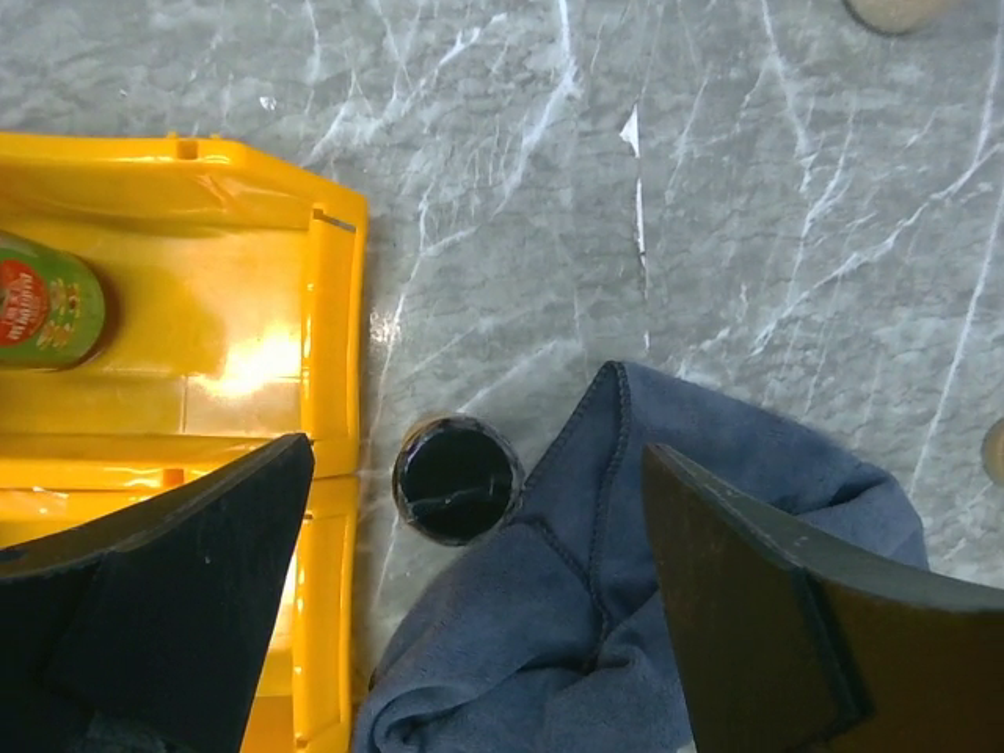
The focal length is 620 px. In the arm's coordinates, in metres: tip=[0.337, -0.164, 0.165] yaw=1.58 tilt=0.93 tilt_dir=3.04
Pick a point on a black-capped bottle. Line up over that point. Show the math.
Black-capped bottle: pixel (455, 480)
Going straight down, the gripper lands at: (460, 442)
Error right in the picture ≈ -0.001 m
Error up in the picture ≈ -0.012 m
Picture right, in the arm's axes = (cos(yaw), sin(yaw)) = (cos(1.58), sin(1.58)) = (-0.009, 1.000)
Picture up, in the arm's axes = (-sin(yaw), cos(yaw)) = (-1.000, -0.009)
Move = error right × picture right + error up × picture up = -0.001 × (-0.009, 1.000) + (-0.012) × (-1.000, -0.009) = (0.012, -0.001) m
Target = tip + move = (0.337, -0.164) + (0.012, -0.001) = (0.349, -0.165) m
Distance to move = √(0.012² + (-0.001)²) = 0.012 m
Already lined up (within 0.02 m)? 0.012 < 0.02, so yes
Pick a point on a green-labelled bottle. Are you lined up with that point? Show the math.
Green-labelled bottle: pixel (47, 300)
Going straight down, the gripper lands at: (460, 442)
Error right in the picture ≈ -0.147 m
Error up in the picture ≈ 0.047 m
Picture right, in the arm's axes = (cos(yaw), sin(yaw)) = (cos(1.58), sin(1.58)) = (-0.009, 1.000)
Picture up, in the arm's axes = (-sin(yaw), cos(yaw)) = (-1.000, -0.009)
Move = error right × picture right + error up × picture up = -0.147 × (-0.009, 1.000) + 0.047 × (-1.000, -0.009) = (-0.046, -0.147) m
Target = tip + move = (0.337, -0.164) + (-0.046, -0.147) = (0.291, -0.311) m
Distance to move = √((-0.046)² + (-0.147)²) = 0.154 m
Lined up (within 0.02 m)? 0.154 ≥ 0.02, so no
